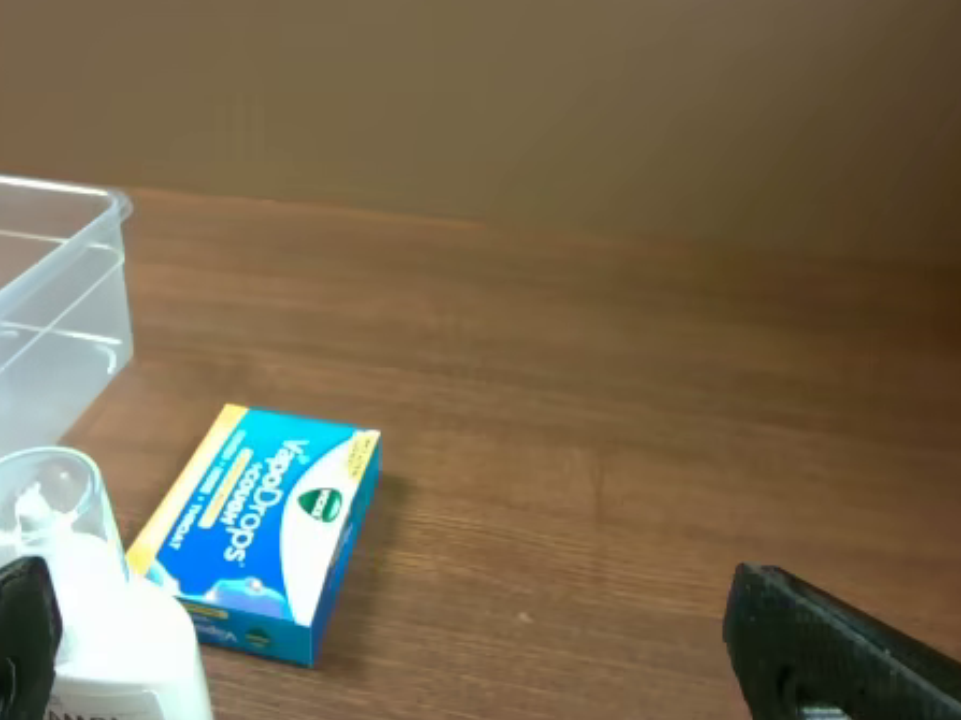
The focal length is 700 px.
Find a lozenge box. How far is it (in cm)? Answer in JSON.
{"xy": [241, 544], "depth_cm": 27.8}
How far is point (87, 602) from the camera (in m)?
0.16
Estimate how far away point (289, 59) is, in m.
0.57
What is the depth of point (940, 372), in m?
0.46
